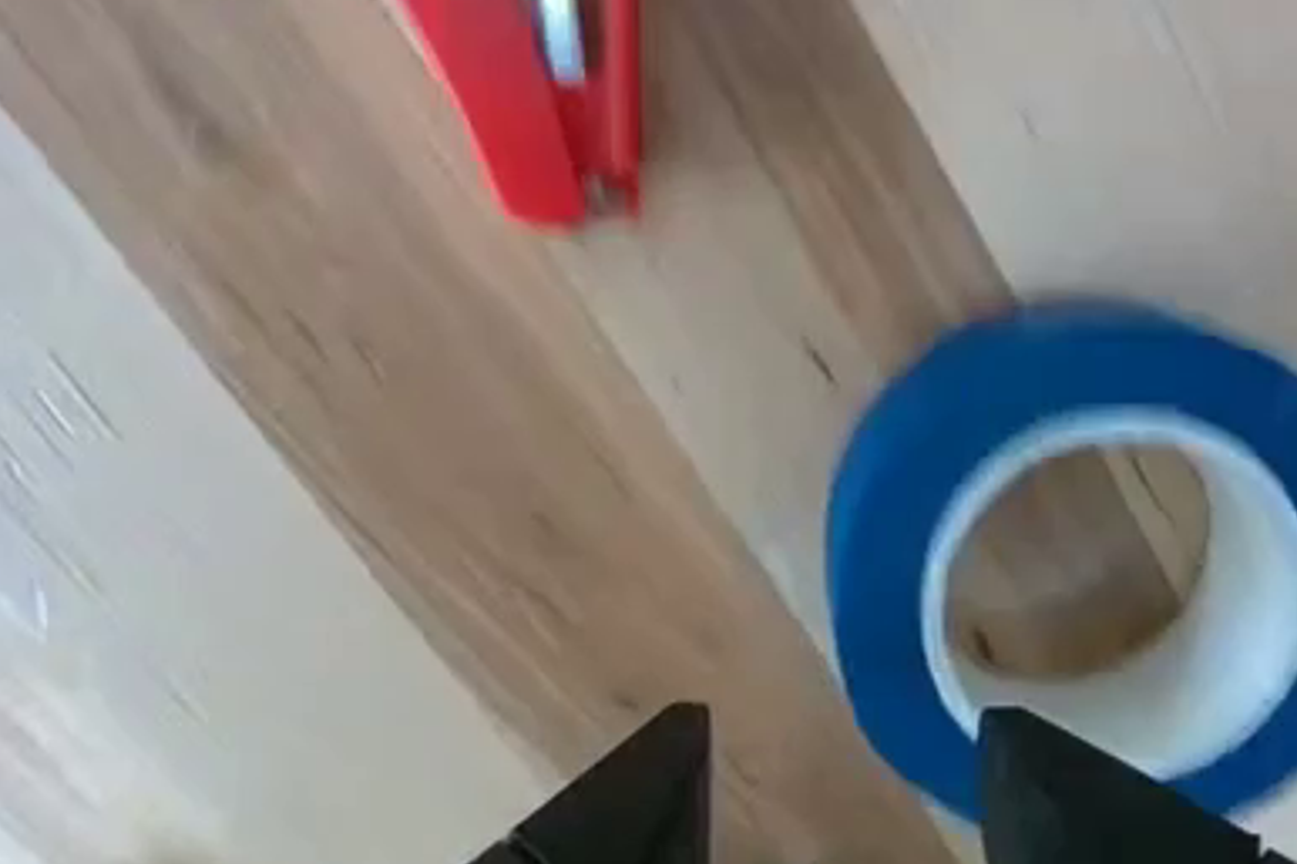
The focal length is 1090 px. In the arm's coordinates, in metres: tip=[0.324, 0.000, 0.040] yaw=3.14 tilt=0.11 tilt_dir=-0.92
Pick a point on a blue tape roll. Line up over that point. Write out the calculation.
Blue tape roll: pixel (1117, 553)
Spot straight below the gripper: (852, 720)
Gap right in the image ≈ 0.035 m
Gap up in the image ≈ 0.014 m
Image right, in the arm's axes = (cos(yaw), sin(yaw)) = (cos(3.14), sin(3.14)) = (-1.000, 0.002)
Image up, in the arm's axes = (-sin(yaw), cos(yaw)) = (-0.002, -1.000)
Move = gap right * image right + gap up * image up = 0.035 * (-1.000, 0.002) + 0.014 * (-0.002, -1.000) = (-0.035, -0.014) m
New position = tip + move = (0.324, 0.000) + (-0.035, -0.014) = (0.289, -0.014) m
Distance to move = sqrt((-0.035)^2 + (-0.014)^2) = 0.038 m
Already lined up (within 0.02 m)? 0.038 >= 0.02, so no
